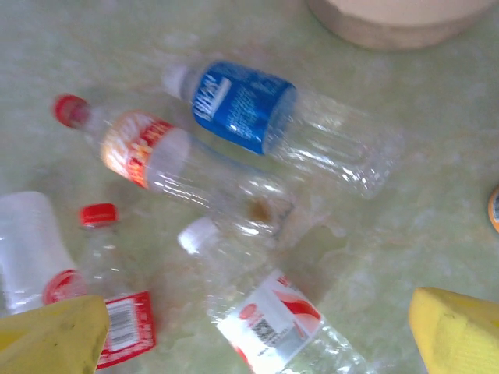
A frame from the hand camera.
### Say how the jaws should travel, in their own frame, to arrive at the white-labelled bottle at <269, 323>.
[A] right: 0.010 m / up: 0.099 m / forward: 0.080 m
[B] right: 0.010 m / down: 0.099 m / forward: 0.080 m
B

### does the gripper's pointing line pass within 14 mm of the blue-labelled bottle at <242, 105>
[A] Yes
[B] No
B

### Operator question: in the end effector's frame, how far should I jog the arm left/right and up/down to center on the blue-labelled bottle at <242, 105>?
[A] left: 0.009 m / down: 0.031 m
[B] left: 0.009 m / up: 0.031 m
B

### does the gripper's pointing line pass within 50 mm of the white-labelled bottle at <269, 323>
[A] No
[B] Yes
A

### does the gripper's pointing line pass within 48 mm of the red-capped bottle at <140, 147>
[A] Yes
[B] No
B

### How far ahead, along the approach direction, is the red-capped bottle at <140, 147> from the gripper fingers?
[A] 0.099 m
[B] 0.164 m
B

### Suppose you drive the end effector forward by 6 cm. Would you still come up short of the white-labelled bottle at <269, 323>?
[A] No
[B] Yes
B

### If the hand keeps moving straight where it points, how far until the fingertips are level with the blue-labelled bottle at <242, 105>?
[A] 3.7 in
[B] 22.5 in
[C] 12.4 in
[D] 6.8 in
D

